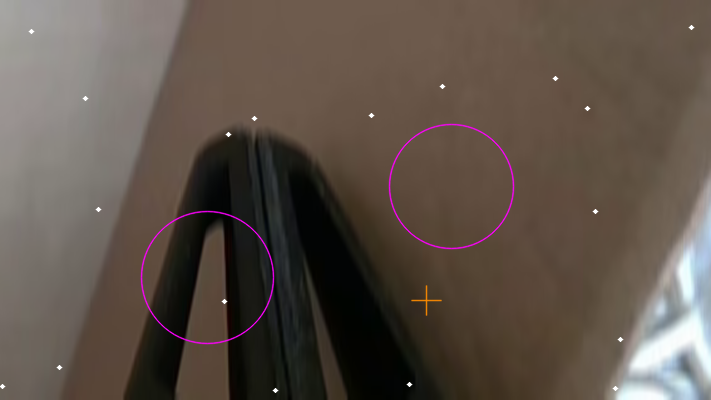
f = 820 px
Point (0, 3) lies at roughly 16.0 cm from the camera.
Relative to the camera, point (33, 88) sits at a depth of 16.8 cm.
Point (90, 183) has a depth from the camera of 18.0 cm.
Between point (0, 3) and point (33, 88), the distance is 1.9 cm.
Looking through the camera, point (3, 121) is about 16.6 cm away.
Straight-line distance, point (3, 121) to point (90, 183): 2.5 cm.
